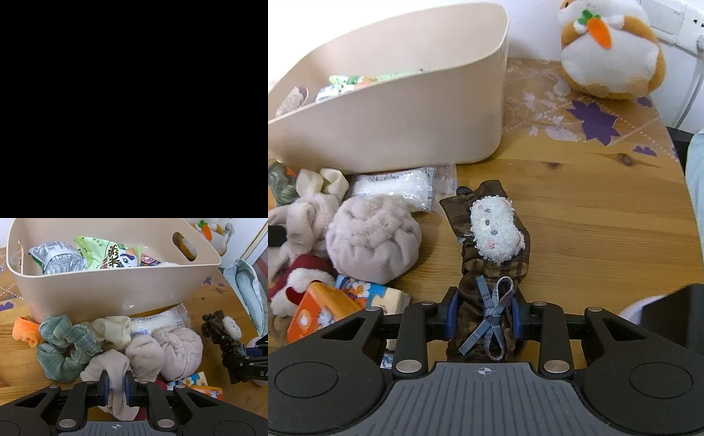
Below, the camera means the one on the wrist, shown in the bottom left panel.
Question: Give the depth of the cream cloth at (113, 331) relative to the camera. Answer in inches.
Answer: about 7.2 inches

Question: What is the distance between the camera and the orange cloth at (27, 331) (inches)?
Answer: about 6.6 inches

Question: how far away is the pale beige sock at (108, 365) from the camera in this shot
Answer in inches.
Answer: about 5.4 inches

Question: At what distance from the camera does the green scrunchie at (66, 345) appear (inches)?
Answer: about 6.8 inches

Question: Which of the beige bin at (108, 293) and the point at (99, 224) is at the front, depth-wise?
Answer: the beige bin at (108, 293)

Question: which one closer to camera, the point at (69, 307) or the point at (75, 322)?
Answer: the point at (69, 307)

